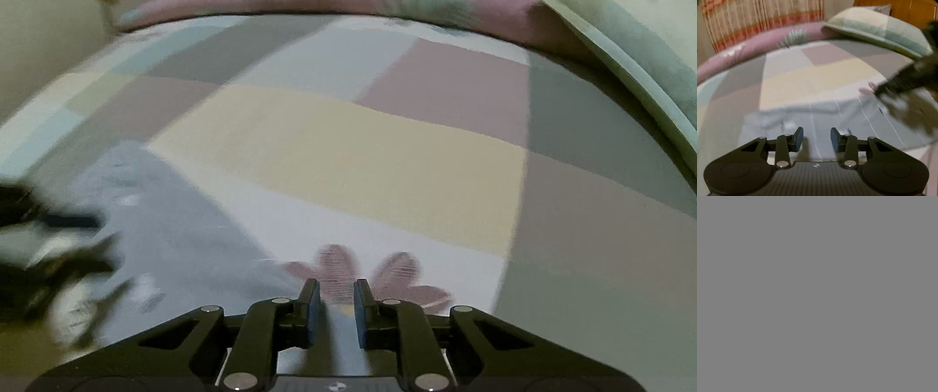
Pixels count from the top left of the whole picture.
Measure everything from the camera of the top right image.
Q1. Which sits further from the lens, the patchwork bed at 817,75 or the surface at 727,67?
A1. The surface at 727,67.

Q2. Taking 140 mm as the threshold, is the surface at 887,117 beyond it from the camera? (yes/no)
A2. Yes.

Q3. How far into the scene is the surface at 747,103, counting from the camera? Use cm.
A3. About 25.8 cm.

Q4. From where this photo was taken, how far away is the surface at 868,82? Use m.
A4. About 0.283 m.

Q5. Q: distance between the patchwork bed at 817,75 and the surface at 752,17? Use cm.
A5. About 204.9 cm.

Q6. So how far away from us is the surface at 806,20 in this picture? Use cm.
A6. About 181.3 cm.

